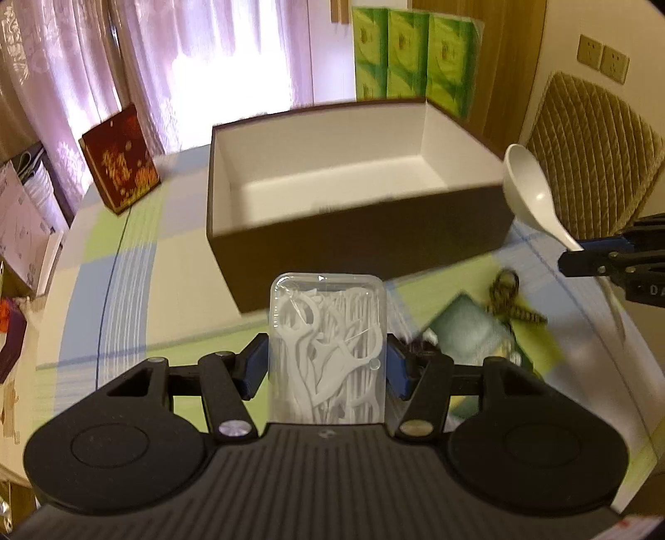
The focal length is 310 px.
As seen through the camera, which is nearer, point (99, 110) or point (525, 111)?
point (525, 111)

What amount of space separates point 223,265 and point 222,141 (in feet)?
0.781

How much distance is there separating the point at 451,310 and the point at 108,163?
0.510 m

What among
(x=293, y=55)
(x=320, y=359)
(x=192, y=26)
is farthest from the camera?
(x=293, y=55)

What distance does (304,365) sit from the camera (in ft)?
0.437

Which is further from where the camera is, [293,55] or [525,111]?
[293,55]

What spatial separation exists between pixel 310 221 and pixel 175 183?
371 millimetres

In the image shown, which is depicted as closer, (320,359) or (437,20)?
(320,359)

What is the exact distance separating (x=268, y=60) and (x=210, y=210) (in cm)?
125.2

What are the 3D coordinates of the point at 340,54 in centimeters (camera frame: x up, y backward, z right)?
(73.0, -90.3, 4.8)

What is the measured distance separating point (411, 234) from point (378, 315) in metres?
0.173

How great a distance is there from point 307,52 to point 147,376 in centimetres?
148.7

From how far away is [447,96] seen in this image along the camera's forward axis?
1.628ft

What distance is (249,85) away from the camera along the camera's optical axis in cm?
122.6

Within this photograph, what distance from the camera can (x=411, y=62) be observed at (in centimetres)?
48.9

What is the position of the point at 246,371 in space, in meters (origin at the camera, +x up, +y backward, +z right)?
(-0.038, -0.104, -0.029)

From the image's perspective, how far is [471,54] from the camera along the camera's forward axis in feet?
1.353

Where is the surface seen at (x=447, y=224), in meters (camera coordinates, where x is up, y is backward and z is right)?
(0.040, -0.302, 0.125)

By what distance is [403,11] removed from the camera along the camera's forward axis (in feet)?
1.358

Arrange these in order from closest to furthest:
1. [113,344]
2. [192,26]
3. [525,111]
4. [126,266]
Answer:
[113,344], [126,266], [525,111], [192,26]

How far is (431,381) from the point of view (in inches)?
3.22

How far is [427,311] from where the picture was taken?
32.1 cm

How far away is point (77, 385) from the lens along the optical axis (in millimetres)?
250
